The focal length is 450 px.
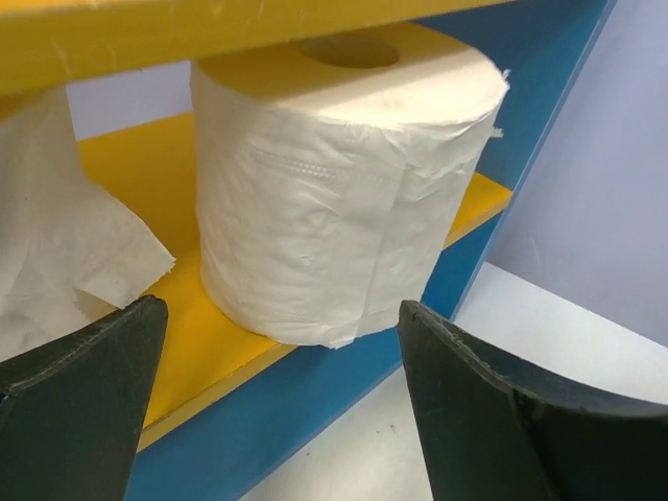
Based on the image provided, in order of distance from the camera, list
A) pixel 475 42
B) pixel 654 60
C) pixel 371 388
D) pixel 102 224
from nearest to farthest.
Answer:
pixel 102 224
pixel 475 42
pixel 371 388
pixel 654 60

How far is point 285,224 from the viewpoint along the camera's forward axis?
0.14 meters

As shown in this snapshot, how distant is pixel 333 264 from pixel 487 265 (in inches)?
13.50

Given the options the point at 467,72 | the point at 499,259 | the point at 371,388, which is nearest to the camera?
the point at 467,72

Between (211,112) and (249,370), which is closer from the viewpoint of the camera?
(211,112)

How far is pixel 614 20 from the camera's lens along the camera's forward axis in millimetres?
376

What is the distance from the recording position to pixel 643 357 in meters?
0.41

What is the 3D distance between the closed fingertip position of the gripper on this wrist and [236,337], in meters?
0.04

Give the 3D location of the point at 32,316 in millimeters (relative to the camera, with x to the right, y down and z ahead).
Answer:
(-85, 19, 120)

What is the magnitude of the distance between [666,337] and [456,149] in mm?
448

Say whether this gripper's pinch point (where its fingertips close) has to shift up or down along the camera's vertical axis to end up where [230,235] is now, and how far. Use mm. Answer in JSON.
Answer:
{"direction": "up", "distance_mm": 24}

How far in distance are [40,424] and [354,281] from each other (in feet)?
0.34

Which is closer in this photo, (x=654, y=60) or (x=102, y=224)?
(x=102, y=224)

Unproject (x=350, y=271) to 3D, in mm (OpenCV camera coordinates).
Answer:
(5, 7, 155)

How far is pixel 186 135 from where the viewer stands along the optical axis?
11.42 inches

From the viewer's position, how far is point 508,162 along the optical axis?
293 millimetres

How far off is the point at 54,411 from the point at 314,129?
8.9 cm

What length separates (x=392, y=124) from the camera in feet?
0.39

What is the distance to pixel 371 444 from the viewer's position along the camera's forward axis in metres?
0.30

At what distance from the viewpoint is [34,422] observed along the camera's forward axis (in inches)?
2.84

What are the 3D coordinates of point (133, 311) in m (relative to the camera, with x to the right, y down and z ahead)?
(-0.056, 0.017, 0.122)

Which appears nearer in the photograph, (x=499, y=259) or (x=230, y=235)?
(x=230, y=235)

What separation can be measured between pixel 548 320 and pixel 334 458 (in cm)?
23.9

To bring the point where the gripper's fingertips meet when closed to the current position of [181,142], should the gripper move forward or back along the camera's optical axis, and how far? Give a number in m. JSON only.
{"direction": "forward", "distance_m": 0.134}

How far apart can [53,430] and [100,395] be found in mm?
19

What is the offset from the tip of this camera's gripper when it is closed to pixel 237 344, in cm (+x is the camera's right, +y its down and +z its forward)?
(-2.1, 1.9, 3.0)

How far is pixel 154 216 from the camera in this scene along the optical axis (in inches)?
8.94
